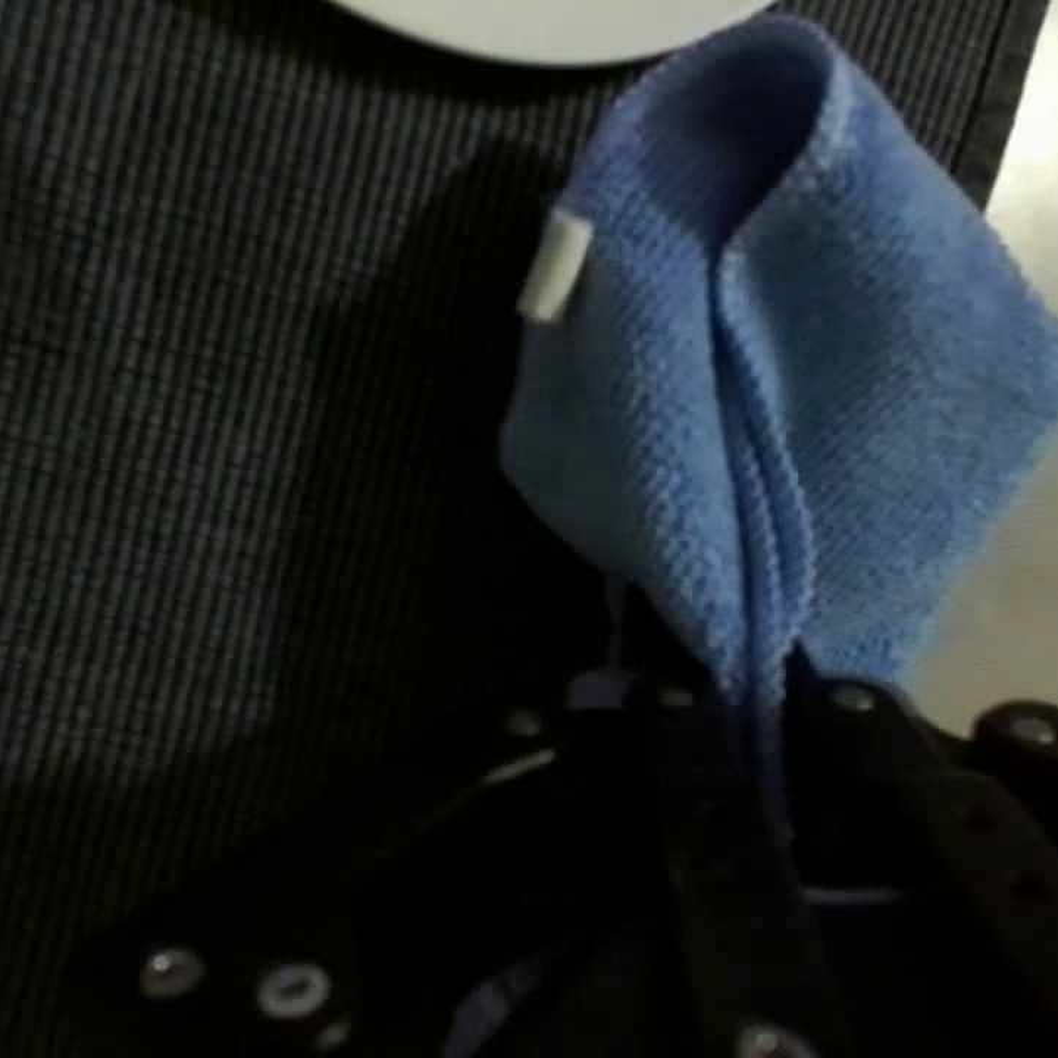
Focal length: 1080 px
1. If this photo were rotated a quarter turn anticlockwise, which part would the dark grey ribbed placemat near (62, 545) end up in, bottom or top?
bottom
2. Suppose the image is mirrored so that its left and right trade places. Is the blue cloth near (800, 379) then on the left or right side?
left
